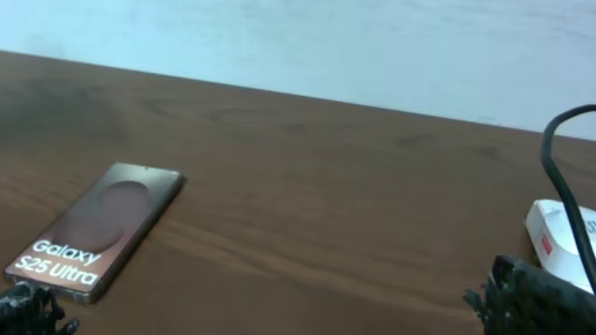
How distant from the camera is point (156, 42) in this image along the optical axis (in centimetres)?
63.5

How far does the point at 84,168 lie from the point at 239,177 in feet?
0.526

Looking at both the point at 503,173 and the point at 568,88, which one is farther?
the point at 568,88

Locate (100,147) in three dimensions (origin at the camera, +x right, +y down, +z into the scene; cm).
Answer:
(-21.9, -2.1, 46.5)

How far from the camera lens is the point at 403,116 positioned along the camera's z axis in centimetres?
59.7

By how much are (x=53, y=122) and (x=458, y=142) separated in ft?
1.619

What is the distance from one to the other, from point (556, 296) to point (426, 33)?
522mm

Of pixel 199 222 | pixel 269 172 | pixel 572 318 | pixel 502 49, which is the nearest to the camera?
pixel 572 318

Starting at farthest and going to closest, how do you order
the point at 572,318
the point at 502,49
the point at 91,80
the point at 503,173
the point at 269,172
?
the point at 91,80 → the point at 502,49 → the point at 503,173 → the point at 269,172 → the point at 572,318

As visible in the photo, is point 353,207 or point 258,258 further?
point 353,207

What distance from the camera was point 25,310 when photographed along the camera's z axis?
8.0cm

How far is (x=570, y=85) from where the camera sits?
55.5cm

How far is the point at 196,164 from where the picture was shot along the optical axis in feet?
1.495

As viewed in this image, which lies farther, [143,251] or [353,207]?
[353,207]

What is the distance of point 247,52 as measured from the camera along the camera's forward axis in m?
0.613

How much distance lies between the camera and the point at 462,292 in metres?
0.340

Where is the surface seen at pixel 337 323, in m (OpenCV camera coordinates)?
(0.025, 0.105, 0.304)

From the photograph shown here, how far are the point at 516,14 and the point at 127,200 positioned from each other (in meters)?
0.476

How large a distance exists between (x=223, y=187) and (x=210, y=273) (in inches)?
4.46

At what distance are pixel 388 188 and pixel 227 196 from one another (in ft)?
0.523

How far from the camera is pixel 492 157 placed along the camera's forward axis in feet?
1.712

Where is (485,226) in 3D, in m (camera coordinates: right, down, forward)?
(0.165, 0.052, 0.412)

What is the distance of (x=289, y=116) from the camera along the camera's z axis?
1.870 feet
